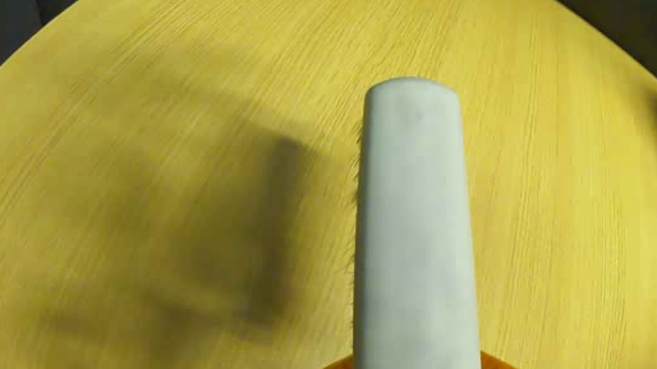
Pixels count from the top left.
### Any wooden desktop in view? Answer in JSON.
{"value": true}

